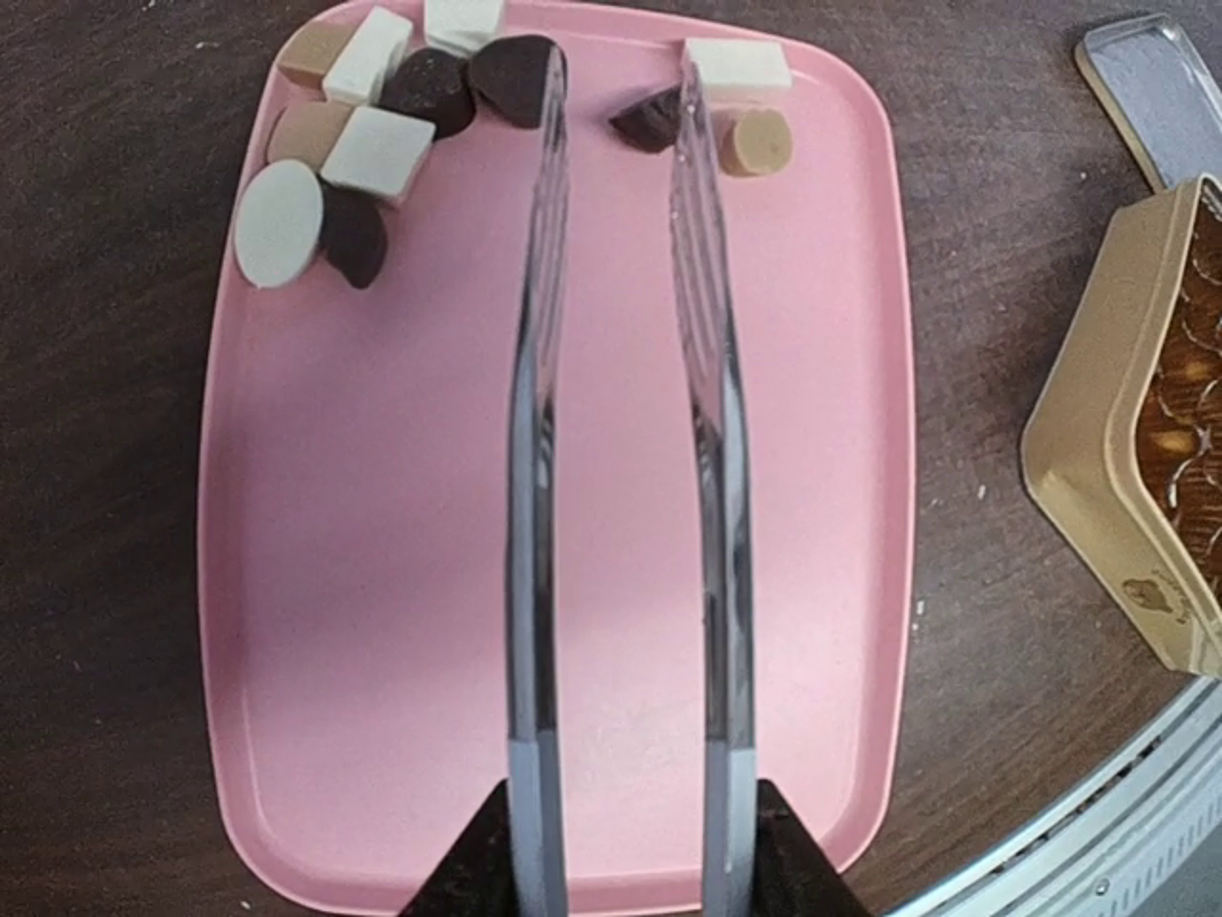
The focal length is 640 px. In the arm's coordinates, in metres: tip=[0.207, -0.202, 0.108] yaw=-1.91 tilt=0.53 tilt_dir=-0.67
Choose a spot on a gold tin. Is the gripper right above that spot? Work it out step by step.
Gold tin: at (1131, 400)
Spot straight below the gripper: (575, 675)
Offset right in the picture: about 0.180 m
Offset up in the picture: about 0.085 m
Picture right, in the arm's axes = (cos(yaw), sin(yaw)) = (cos(-1.91), sin(-1.91)) = (-0.333, -0.943)
Picture up, in the arm's axes = (-sin(yaw), cos(yaw)) = (0.943, -0.333)
Move = offset right * picture right + offset up * picture up = 0.180 * (-0.333, -0.943) + 0.085 * (0.943, -0.333) = (0.020, -0.198) m
Target = tip + move = (0.207, -0.202) + (0.020, -0.198) = (0.227, -0.400) m
Length of the move = sqrt(0.020^2 + (-0.198)^2) = 0.199 m
Lined up (within 0.02 m)? 0.199 >= 0.02, so no
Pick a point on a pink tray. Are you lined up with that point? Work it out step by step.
Pink tray: at (354, 472)
Spot straight below the gripper: (575, 675)
Offset right in the picture: about -0.067 m
Offset up in the picture: about 0.059 m
Picture right, in the arm's axes = (cos(yaw), sin(yaw)) = (cos(-1.91), sin(-1.91)) = (-0.333, -0.943)
Picture up, in the arm's axes = (-sin(yaw), cos(yaw)) = (0.943, -0.333)
Move = offset right * picture right + offset up * picture up = -0.067 * (-0.333, -0.943) + 0.059 * (0.943, -0.333) = (0.078, 0.044) m
Target = tip + move = (0.207, -0.202) + (0.078, 0.044) = (0.285, -0.158) m
Length of the move = sqrt(0.078^2 + 0.044^2) = 0.090 m
Lined up (within 0.02 m)? 0.090 >= 0.02, so no
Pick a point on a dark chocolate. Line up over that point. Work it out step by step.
Dark chocolate: at (426, 90)
Spot straight below the gripper: (575, 675)
Offset right in the picture: about -0.052 m
Offset up in the picture: about 0.178 m
Picture right, in the arm's axes = (cos(yaw), sin(yaw)) = (cos(-1.91), sin(-1.91)) = (-0.333, -0.943)
Picture up, in the arm's axes = (-sin(yaw), cos(yaw)) = (0.943, -0.333)
Move = offset right * picture right + offset up * picture up = -0.052 * (-0.333, -0.943) + 0.178 * (0.943, -0.333) = (0.185, -0.010) m
Target = tip + move = (0.207, -0.202) + (0.185, -0.010) = (0.392, -0.212) m
Length of the move = sqrt(0.185^2 + (-0.010)^2) = 0.185 m
Lined up to begin with (within 0.02 m)? 0.185 >= 0.02, so no
